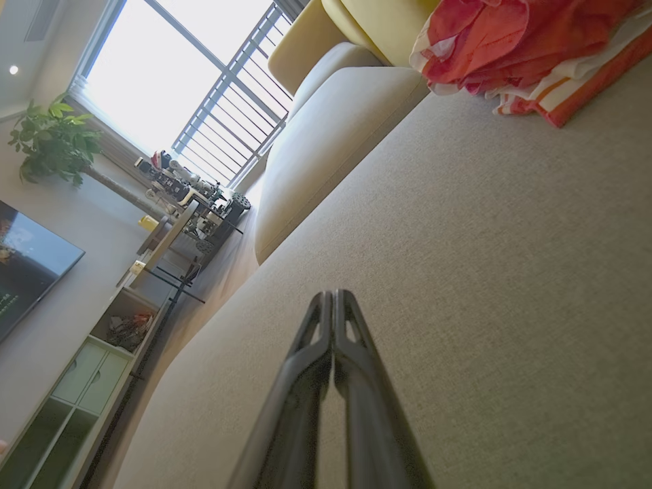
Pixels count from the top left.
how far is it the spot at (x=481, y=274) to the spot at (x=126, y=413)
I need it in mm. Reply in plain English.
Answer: The distance from the spot at (x=481, y=274) to the spot at (x=126, y=413) is 2754 mm.
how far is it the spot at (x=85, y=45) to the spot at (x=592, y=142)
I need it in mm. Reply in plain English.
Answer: The distance from the spot at (x=85, y=45) to the spot at (x=592, y=142) is 4561 mm.
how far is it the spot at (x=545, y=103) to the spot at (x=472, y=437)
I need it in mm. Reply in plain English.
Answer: The distance from the spot at (x=545, y=103) to the spot at (x=472, y=437) is 204 mm.
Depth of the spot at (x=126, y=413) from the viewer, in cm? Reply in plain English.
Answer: From the viewpoint of this photo, the spot at (x=126, y=413) is 221.4 cm away.
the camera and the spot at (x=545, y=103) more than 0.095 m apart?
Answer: yes
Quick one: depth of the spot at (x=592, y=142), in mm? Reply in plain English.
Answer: The z-distance from the camera to the spot at (x=592, y=142) is 190 mm.
